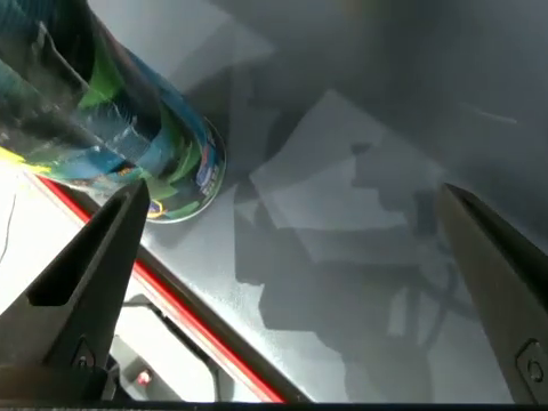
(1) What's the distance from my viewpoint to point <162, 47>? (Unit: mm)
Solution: 247 millimetres.
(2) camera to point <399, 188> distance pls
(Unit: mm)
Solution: 217 millimetres.
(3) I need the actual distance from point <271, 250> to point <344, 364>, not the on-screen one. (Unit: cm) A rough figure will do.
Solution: 7 centimetres.
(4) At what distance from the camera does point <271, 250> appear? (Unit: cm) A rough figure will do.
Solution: 22 centimetres.
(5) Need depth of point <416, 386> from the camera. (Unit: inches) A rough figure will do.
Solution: 8 inches.
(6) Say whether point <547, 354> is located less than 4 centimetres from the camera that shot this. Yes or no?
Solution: No.
